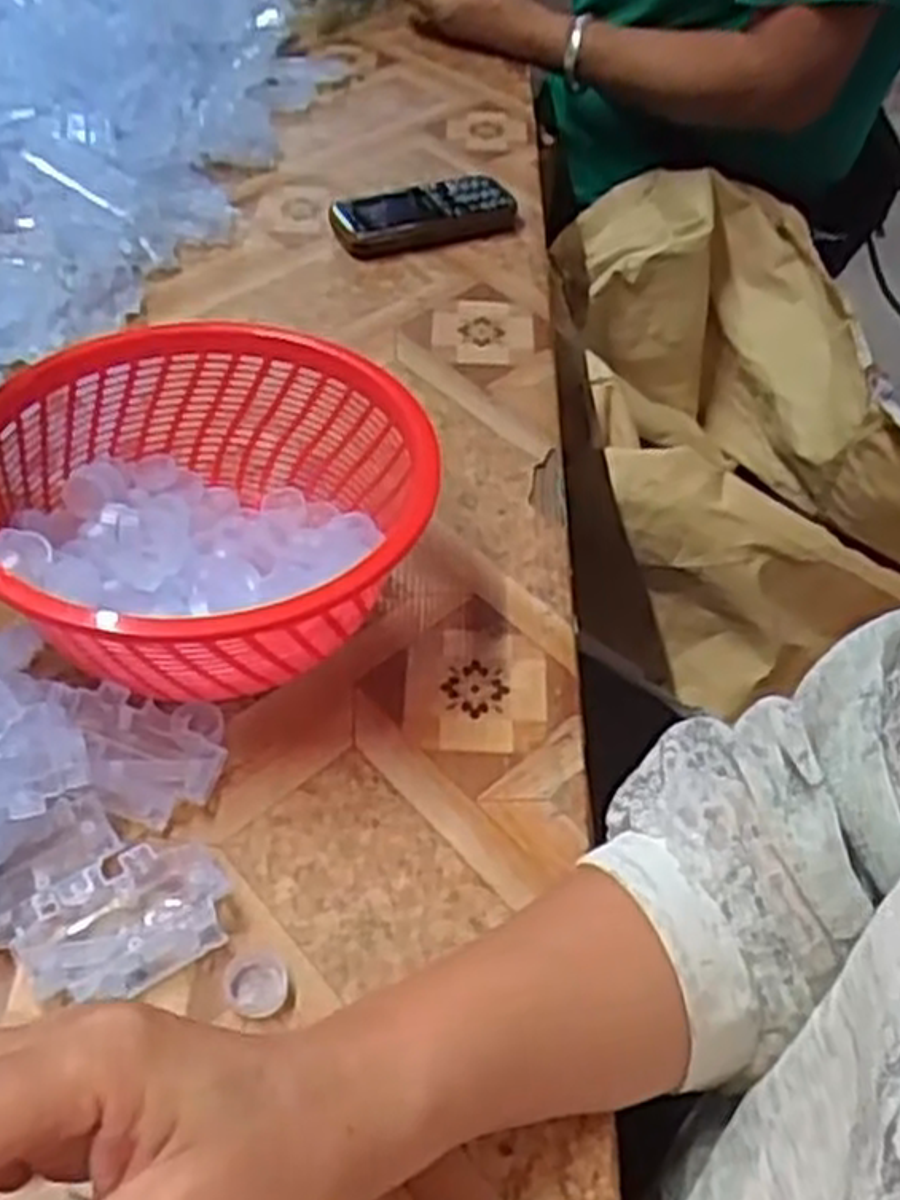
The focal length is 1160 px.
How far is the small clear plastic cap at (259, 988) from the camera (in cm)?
37.6
